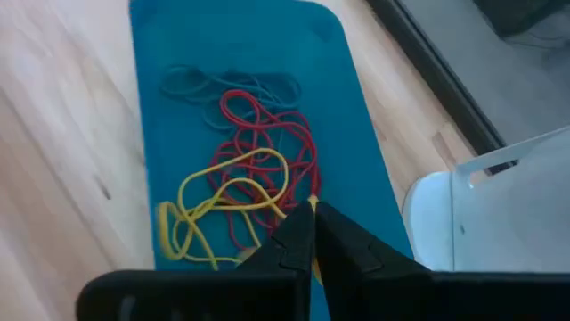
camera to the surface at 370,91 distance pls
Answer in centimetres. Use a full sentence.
The distance between the lens and the surface at 370,91 is 27.9 cm.
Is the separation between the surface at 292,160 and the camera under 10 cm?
No
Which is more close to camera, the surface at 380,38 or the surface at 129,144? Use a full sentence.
Comparing the surface at 380,38 with the surface at 129,144, the nearer to the camera is the surface at 129,144.
